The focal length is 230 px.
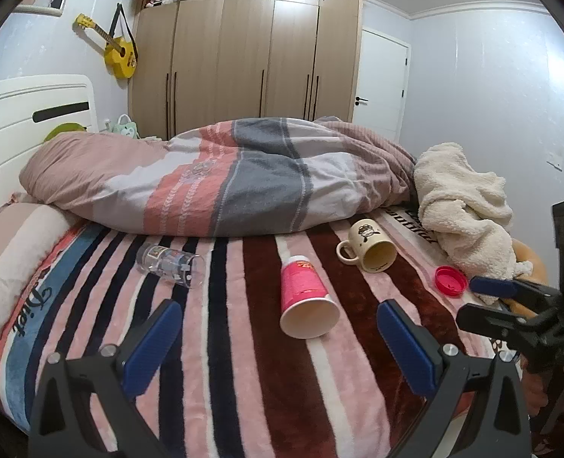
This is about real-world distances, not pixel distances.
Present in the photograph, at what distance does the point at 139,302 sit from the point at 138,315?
29 mm

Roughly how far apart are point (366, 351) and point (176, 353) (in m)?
0.271

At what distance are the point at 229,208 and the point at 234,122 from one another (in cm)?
46.6

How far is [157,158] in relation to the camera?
76.6cm

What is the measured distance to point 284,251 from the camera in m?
0.493

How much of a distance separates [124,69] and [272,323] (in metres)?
2.102

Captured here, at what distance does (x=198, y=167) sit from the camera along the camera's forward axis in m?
0.558

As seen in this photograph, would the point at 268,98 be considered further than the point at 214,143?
Yes

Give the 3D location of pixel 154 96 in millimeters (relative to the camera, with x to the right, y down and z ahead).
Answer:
(-1121, -1180, 1581)

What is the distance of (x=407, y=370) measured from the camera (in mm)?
72

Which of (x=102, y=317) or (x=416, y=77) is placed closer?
(x=102, y=317)

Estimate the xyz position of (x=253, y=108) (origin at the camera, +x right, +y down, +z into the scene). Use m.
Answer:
(-0.250, -1.067, 1.851)

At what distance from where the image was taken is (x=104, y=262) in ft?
1.304

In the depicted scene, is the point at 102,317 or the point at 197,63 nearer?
the point at 102,317

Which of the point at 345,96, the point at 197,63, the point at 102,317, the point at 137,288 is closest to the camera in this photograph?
the point at 102,317

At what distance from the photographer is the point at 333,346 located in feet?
0.985

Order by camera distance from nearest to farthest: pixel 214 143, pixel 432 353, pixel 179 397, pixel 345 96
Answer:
1. pixel 432 353
2. pixel 179 397
3. pixel 214 143
4. pixel 345 96

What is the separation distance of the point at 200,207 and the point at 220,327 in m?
0.265

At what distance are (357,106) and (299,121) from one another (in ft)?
7.304

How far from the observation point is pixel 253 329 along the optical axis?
318 millimetres

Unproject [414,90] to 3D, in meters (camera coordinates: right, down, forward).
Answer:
(1.680, -1.755, 2.209)

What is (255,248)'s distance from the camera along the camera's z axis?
494mm

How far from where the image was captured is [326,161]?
0.602 m
